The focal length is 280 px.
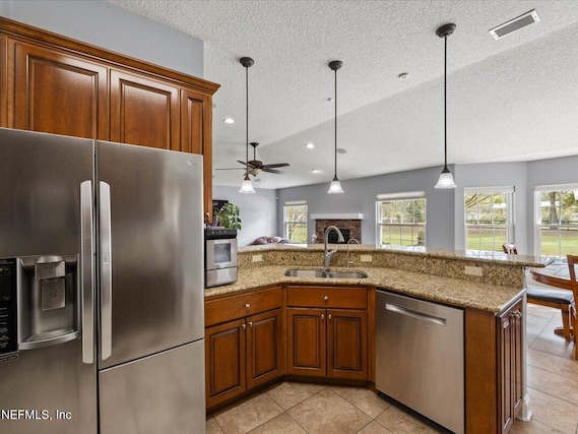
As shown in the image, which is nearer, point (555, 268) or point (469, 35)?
point (469, 35)

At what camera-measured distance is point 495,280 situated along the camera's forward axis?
2.17 metres

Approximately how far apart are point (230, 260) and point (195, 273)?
52 cm

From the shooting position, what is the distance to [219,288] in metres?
2.03

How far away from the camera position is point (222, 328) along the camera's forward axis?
199 centimetres

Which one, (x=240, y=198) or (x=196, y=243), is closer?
(x=196, y=243)

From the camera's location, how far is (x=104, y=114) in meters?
1.69

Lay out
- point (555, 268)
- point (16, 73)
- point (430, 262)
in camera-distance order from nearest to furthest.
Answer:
point (16, 73) < point (430, 262) < point (555, 268)

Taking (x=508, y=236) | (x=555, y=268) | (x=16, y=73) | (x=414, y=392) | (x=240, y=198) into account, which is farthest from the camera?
(x=240, y=198)

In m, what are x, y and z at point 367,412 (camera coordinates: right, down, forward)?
(0.57, 1.42, 2.04)

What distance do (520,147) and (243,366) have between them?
530 centimetres

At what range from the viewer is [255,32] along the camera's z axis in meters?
2.07

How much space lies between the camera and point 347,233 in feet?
25.1

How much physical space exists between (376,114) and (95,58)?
3676 millimetres

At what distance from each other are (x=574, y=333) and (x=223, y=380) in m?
3.53

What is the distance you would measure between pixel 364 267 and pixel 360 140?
10.2 ft

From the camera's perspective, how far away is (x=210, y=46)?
2270mm

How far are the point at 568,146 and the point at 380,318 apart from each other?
15.3ft

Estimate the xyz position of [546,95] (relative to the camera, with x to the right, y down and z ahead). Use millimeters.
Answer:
(2966, -1410, 3271)

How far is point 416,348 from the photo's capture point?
6.31 feet

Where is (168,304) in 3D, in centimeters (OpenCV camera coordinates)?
(-66, 47, 150)

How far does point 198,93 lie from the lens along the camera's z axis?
2.10m
